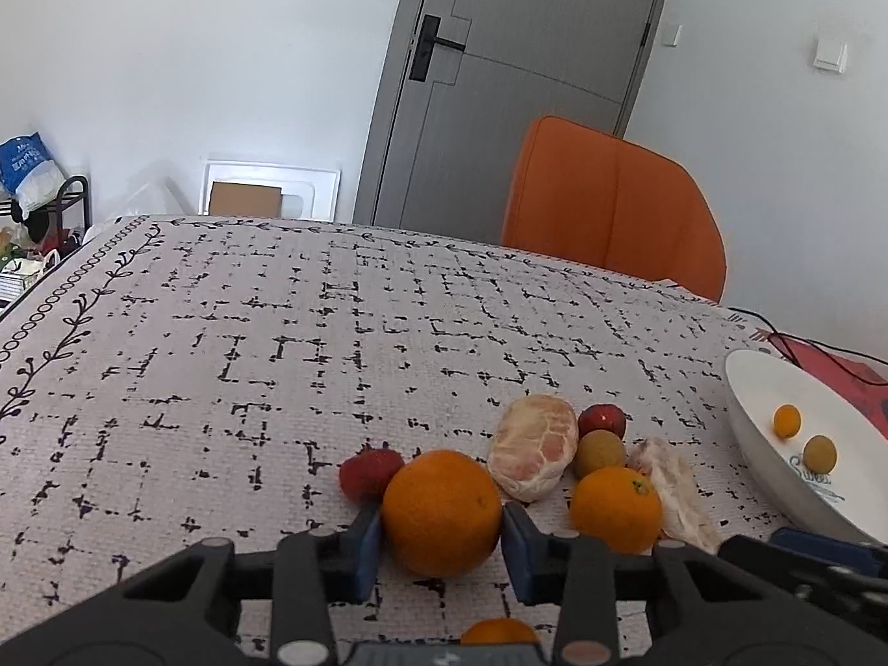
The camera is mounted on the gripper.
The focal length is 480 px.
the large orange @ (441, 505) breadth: 34 millimeters
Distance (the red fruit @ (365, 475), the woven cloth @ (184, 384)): 105 millimeters
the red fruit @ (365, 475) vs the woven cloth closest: The red fruit
